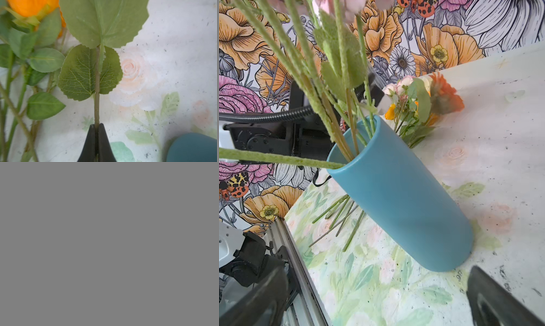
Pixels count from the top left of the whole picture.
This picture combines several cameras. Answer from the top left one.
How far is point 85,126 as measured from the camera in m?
0.137

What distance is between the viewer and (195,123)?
0.184m

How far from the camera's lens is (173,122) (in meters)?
0.174

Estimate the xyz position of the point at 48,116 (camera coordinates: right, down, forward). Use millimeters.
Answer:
(-73, 41, 104)

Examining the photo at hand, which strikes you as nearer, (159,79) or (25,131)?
(25,131)

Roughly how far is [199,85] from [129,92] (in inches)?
5.63

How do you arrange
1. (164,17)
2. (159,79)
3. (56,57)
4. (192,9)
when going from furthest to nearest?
(192,9)
(164,17)
(159,79)
(56,57)

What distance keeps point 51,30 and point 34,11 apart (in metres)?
0.031

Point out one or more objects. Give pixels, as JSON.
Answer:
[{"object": "thin green stem", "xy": [97, 84]}]

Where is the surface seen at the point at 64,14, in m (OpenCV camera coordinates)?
(-0.034, -0.048, 0.064)

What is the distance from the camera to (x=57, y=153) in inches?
4.84

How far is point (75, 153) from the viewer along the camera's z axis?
0.423 ft

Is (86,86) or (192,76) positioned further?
(192,76)

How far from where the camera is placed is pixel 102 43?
7.7 cm

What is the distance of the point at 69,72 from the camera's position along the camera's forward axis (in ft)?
0.289

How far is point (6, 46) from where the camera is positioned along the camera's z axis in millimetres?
120

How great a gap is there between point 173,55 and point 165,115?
109mm

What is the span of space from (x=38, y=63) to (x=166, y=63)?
0.718 feet
